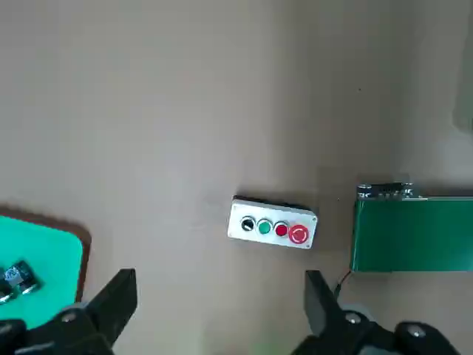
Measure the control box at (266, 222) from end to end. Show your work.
True size ≈ 17.0 cm
Opposite edges: (230, 216), (315, 230)
Size in the image = √((315 - 230)² + (230 - 216)²) = 86 px
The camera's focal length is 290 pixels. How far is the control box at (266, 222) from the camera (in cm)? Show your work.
Depth = focal length · true size / size in the image = 290 · 17.0 / 86 = 57.3 cm
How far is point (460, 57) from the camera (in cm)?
56.6
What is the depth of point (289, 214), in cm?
56.4
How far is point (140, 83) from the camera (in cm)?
57.9
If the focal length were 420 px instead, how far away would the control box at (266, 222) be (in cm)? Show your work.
Depth = focal length · true size / size in the image = 420 · 17.0 / 86 = 83.0 cm
